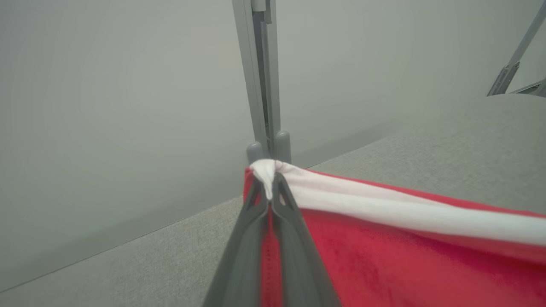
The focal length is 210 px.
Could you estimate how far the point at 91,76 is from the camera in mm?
288

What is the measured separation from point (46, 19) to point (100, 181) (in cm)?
26.4

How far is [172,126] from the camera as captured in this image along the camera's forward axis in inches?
15.14

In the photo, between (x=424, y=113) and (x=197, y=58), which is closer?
(x=197, y=58)

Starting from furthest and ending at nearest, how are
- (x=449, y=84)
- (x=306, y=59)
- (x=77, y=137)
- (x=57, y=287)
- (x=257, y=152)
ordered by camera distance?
(x=449, y=84)
(x=257, y=152)
(x=306, y=59)
(x=77, y=137)
(x=57, y=287)

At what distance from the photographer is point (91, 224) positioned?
427 millimetres

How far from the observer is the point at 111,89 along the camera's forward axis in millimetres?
308

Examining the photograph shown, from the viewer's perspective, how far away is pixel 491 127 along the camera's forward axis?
272 mm

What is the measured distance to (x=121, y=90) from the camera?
12.38 inches

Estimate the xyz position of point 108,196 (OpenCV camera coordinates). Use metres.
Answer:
(-0.328, 0.066, 0.408)

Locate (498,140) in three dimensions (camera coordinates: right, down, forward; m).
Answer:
(0.281, -0.029, 0.249)

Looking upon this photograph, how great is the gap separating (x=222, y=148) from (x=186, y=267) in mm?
317

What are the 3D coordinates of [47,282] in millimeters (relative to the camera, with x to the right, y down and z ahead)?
(-206, 108, 177)

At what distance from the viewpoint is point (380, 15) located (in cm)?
42.3

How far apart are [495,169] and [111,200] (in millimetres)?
604

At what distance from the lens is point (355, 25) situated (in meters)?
0.415

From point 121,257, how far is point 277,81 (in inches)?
14.94

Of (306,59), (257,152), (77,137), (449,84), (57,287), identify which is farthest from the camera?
(449,84)

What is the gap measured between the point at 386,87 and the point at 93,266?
2.203 feet

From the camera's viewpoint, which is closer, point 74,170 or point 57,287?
point 57,287

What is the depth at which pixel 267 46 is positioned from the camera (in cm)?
37.7

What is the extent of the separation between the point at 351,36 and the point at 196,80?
32.5 centimetres

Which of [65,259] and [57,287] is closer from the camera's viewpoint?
[57,287]
